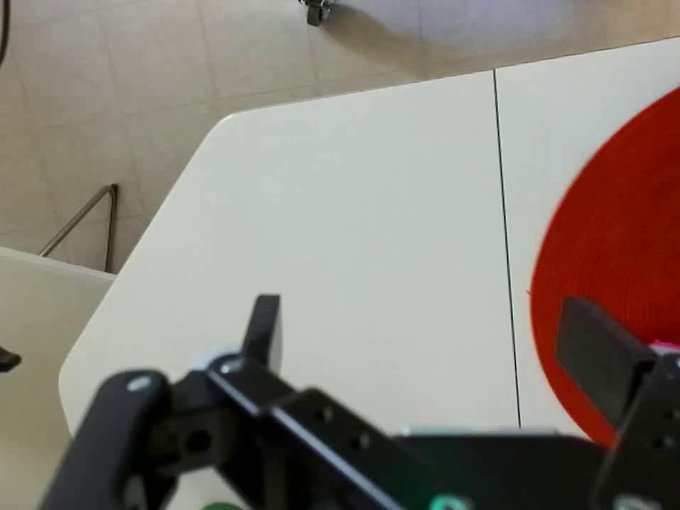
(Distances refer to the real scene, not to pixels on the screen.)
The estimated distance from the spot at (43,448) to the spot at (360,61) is 110.2 centimeters.
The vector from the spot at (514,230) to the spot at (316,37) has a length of 102.6 centimeters.
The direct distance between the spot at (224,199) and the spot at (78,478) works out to 39.7 centimeters.
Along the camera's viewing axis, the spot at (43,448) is 99.3 centimeters out.
